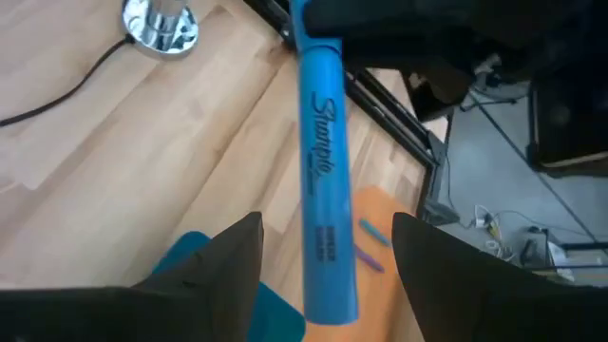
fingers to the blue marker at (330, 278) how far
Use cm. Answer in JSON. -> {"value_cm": 1.9}
